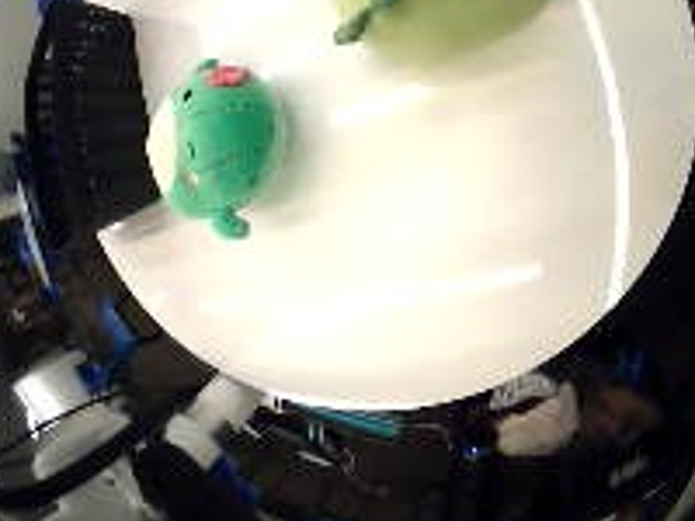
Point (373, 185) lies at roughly 21 cm from the camera.
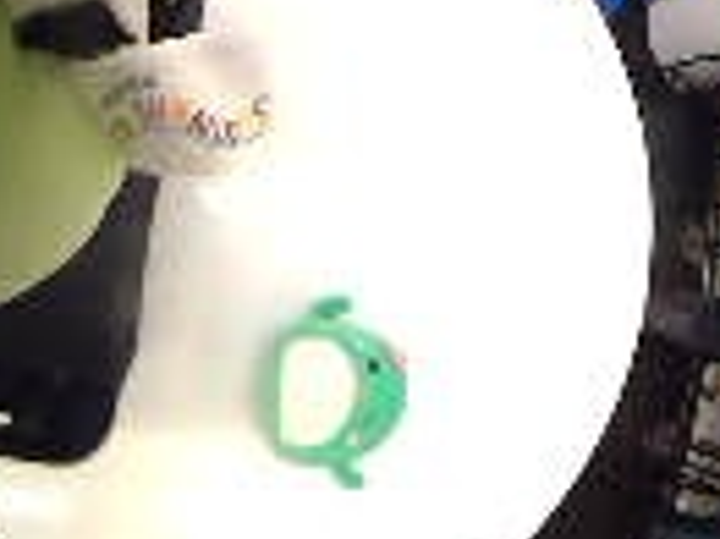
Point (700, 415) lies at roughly 173 cm from the camera.
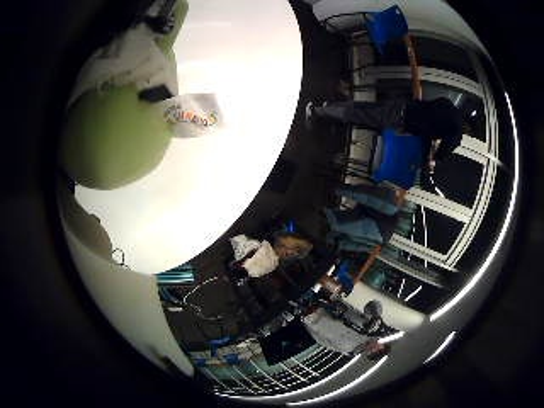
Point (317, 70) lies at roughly 125 cm from the camera.
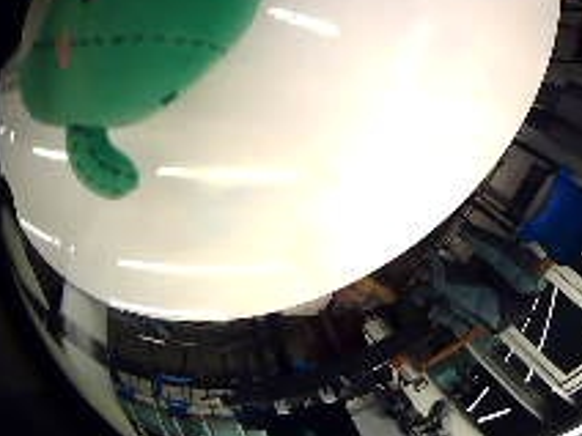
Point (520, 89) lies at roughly 12 cm from the camera.
